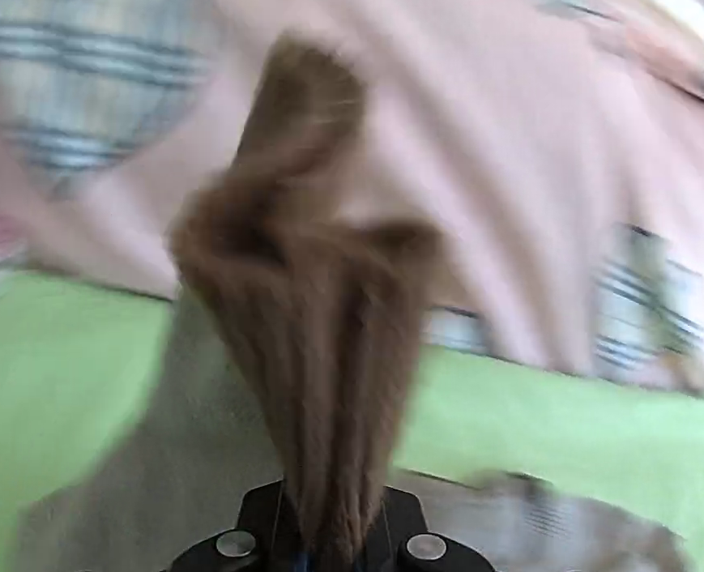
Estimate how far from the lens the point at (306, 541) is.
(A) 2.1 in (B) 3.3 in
B
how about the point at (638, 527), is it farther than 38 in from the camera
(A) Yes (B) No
B
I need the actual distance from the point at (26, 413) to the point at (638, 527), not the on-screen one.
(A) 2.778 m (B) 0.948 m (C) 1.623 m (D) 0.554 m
D
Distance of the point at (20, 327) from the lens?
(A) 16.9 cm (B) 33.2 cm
B
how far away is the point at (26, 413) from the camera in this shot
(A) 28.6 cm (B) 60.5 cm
A
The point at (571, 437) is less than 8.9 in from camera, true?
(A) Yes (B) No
B
